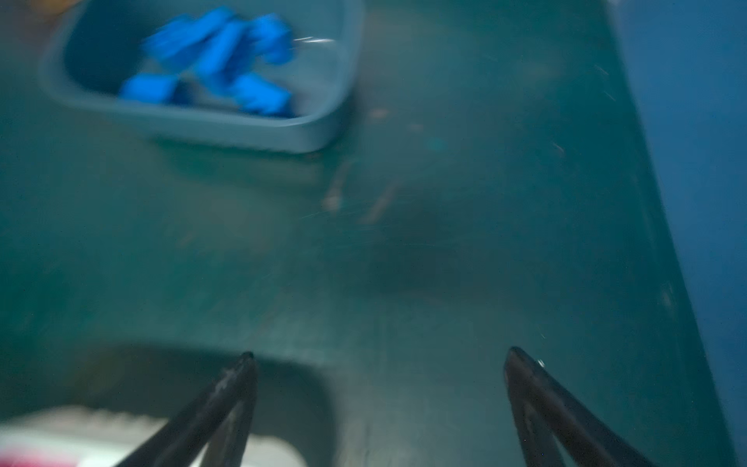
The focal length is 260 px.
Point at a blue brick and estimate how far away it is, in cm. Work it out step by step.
Pixel: (260, 98)
Edges: (233, 89), (290, 101)
Size in the image = √((290 - 233)² + (101 - 89)²) = 58 px
True size ≈ 5.4 cm
Depth = focal length · true size / size in the image = 260 · 5.4 / 58 = 24.2 cm
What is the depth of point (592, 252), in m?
0.251
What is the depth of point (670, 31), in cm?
28.7
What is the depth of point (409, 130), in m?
0.279
